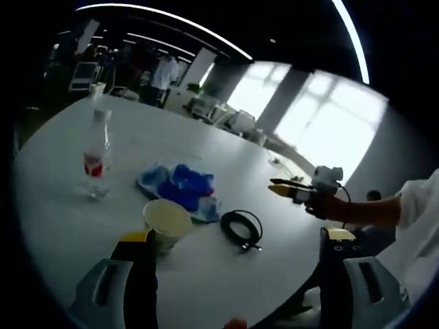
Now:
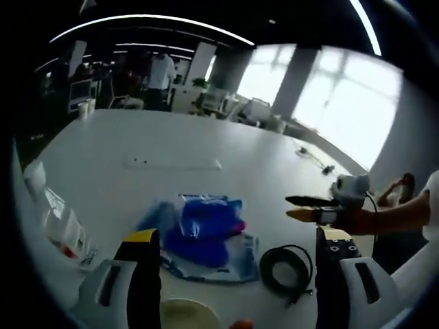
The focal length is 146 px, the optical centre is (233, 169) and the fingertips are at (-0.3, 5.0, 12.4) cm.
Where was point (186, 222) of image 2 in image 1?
[176, 178]
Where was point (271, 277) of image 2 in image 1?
[228, 228]
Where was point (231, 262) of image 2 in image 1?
[200, 209]
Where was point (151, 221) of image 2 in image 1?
[149, 176]
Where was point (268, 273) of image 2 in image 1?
[227, 225]
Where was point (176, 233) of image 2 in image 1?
[166, 184]
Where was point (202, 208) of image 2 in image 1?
[187, 172]
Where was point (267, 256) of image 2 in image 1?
[227, 214]
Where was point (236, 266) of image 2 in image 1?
[203, 213]
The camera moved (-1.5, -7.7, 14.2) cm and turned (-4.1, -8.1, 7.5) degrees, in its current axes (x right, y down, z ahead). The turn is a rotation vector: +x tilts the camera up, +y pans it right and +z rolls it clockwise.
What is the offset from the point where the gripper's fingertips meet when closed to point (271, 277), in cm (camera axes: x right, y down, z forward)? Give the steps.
Match in image 1: (228, 228)
Lens distortion: too large to triangulate
Depth ~ 19.9 cm
Right of the camera ~ 6.6 cm
Down from the camera ~ 19.2 cm
From the fingertips = (right, down, depth) - fingertips = (6.6, 19.2, 19.9) - (-0.3, 5.0, 12.4) = (6.9, 14.2, 7.5) cm
Between the fingers? no
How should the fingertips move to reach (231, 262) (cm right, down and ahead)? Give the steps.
Match in image 1: (200, 209)
Lens distortion: too large to triangulate
Depth ~ 21.4 cm
Right of the camera ~ -0.4 cm
Down from the camera ~ 15.9 cm
From the fingertips = (right, down, depth) - fingertips = (-0.4, 15.9, 21.4) - (-0.3, 5.0, 12.4) = (-0.1, 10.9, 9.0) cm
Between the fingers? no
